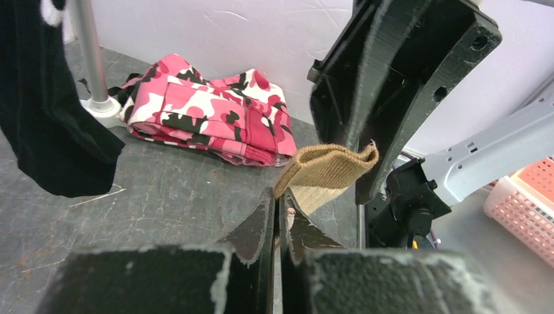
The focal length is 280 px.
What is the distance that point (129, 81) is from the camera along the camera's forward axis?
55.2 centimetres

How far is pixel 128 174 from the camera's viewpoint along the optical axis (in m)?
0.433

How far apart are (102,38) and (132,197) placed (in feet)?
1.645

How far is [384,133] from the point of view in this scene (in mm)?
181

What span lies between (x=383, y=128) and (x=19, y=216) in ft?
1.413

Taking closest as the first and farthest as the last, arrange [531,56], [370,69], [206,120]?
[370,69] → [206,120] → [531,56]

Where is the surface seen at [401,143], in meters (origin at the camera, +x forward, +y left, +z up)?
(0.170, -0.072, 0.009)

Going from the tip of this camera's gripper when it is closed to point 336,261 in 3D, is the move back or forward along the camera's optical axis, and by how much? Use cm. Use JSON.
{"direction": "back", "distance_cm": 11.7}

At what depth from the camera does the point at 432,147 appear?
0.719 metres

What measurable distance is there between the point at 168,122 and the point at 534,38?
27.21 inches

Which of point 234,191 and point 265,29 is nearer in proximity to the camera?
point 234,191

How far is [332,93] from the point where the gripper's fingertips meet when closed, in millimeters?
83

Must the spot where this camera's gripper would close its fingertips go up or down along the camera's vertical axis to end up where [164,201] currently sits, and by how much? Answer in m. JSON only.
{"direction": "down", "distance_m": 0.046}

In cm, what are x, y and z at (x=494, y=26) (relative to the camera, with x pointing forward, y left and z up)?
(15.6, -11.9, 7.3)

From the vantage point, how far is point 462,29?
154mm

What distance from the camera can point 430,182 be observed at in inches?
14.77

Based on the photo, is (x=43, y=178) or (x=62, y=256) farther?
(x=62, y=256)

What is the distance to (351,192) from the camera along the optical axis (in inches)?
21.75

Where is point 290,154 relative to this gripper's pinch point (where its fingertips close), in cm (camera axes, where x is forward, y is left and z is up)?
(37.6, -1.9, 2.5)

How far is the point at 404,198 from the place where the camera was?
39.4cm

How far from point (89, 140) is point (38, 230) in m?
0.224

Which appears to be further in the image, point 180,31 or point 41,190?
point 180,31

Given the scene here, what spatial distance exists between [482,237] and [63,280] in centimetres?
70.5

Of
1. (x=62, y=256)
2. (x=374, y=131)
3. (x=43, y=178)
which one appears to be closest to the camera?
(x=374, y=131)

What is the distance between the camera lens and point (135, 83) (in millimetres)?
539

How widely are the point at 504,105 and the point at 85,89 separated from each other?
87.8 cm

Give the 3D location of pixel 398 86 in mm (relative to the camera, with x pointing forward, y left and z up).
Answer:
(188, -78, 48)
